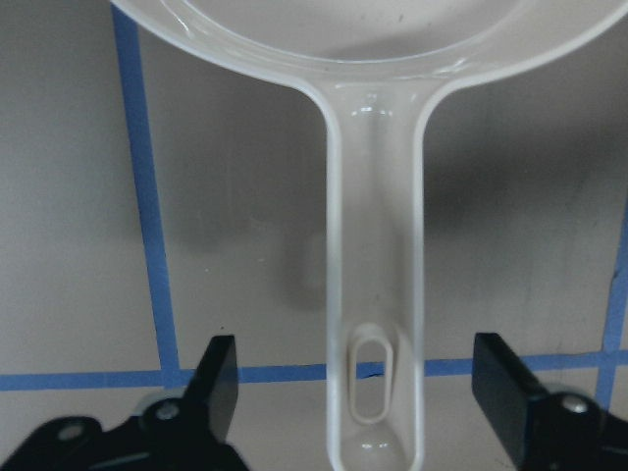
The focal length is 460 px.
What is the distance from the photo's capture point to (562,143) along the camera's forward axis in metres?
0.217

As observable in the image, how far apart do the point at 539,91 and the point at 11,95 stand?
0.779ft

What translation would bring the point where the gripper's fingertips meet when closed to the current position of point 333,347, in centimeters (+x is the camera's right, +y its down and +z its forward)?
(-0.8, 0.2, 0.6)

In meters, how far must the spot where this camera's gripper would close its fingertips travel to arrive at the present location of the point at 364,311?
0.017

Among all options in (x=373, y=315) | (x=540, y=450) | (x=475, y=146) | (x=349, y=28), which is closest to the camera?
(x=540, y=450)

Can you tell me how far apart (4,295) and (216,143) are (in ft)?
0.436

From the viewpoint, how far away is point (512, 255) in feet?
0.760

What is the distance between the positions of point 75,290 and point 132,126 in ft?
0.291

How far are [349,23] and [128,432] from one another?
172 millimetres

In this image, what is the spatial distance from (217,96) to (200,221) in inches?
2.31

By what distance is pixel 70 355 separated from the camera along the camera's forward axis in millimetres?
239

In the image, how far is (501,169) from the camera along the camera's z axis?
0.219 metres

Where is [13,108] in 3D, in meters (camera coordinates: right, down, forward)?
(-0.138, -0.056, 0.204)

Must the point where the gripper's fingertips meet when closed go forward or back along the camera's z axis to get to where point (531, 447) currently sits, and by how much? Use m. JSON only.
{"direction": "back", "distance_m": 0.080}

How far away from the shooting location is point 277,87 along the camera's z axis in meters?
0.206

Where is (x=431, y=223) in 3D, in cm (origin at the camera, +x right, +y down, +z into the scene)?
(5.4, -0.6, 22.5)

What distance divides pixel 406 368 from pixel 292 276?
8.3 centimetres

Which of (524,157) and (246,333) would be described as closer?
(524,157)

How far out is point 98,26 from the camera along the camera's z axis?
196 millimetres

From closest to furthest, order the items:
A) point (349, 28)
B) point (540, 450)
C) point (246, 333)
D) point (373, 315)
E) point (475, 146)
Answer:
point (540, 450) → point (373, 315) → point (349, 28) → point (475, 146) → point (246, 333)

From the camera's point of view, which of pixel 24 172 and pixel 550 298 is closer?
pixel 24 172

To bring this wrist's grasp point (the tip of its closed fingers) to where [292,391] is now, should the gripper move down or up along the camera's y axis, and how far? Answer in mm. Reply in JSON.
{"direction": "down", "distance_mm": 46}

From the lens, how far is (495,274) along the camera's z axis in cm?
23.4

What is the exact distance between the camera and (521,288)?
0.777 feet

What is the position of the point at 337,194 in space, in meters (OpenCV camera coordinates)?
(0.005, -0.014, 0.166)

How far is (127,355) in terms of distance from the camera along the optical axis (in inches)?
9.45

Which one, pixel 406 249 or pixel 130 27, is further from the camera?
pixel 130 27
